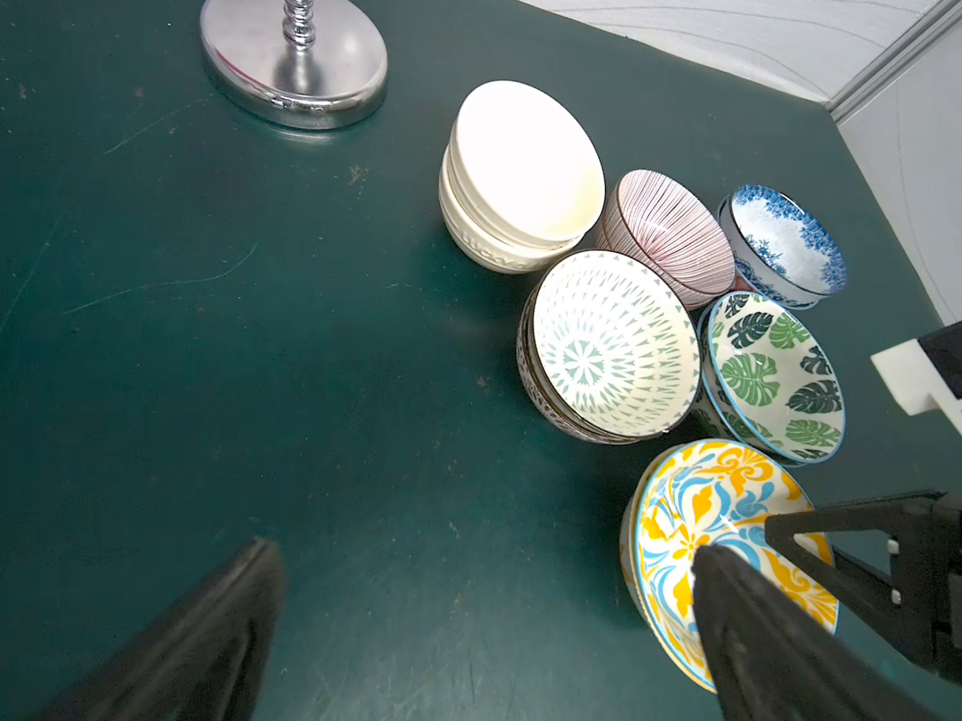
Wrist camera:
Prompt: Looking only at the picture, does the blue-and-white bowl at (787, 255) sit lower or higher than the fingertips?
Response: higher

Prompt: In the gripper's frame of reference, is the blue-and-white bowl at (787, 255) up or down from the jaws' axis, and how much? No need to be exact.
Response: 4 centimeters down

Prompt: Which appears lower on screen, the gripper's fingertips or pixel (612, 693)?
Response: pixel (612, 693)

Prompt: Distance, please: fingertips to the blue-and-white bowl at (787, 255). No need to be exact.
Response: roughly 43 centimeters

